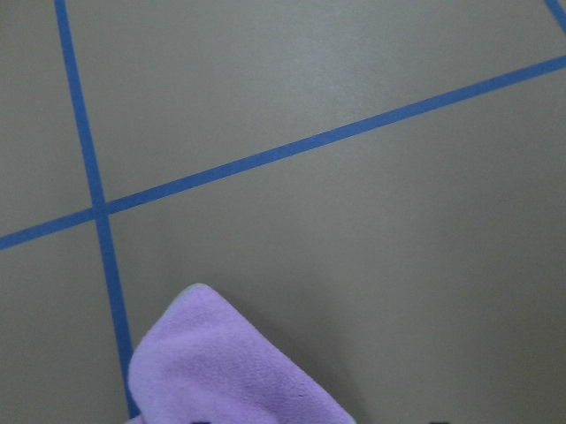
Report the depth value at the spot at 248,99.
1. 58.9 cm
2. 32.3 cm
2
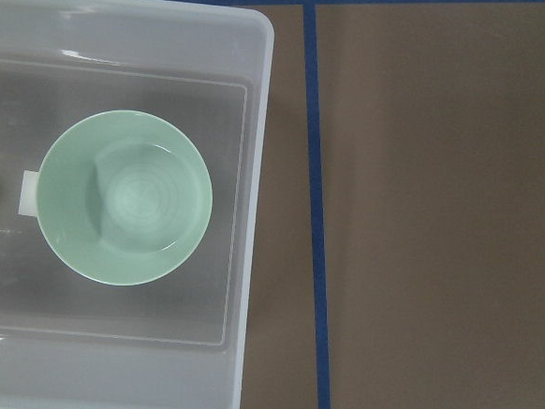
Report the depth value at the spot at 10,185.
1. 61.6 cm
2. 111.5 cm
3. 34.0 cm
3
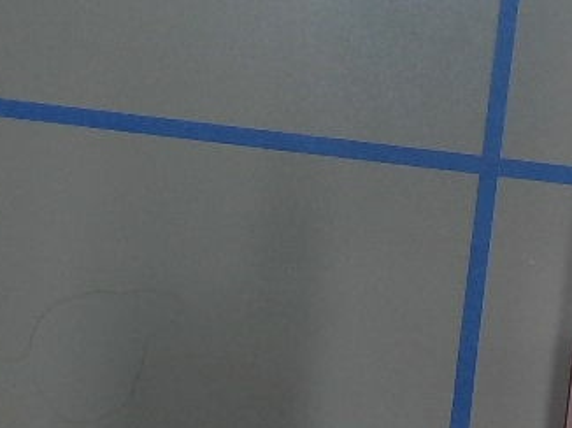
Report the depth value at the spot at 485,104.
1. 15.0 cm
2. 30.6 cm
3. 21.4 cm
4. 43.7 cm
4
